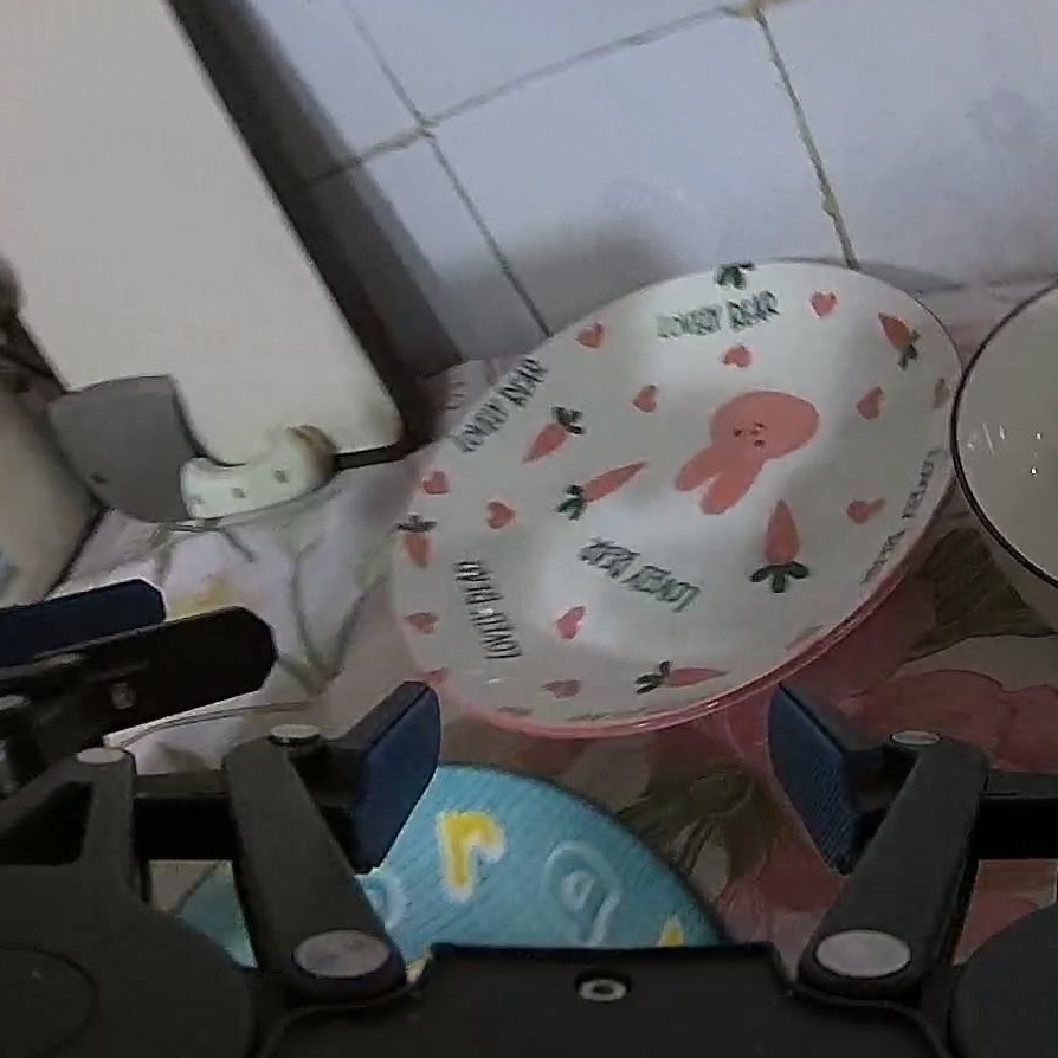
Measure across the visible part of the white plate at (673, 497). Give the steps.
Actual size ≈ 19.0 cm
Edge pixels: (404, 636), (956, 360)
Size in pixels = √((956 − 404)² + (636 − 360)²) = 617 px
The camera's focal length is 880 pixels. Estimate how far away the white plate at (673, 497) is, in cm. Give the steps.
Distance from the camera = focal length × actual size / size in pixels = 880 × 19.0 / 617 = 27.1 cm
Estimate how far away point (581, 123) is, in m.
0.32
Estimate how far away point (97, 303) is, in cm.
42.3
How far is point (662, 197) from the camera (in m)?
0.34
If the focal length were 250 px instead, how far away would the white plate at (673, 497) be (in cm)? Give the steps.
Distance from the camera = focal length × actual size / size in pixels = 250 × 19.0 / 617 = 7.7 cm
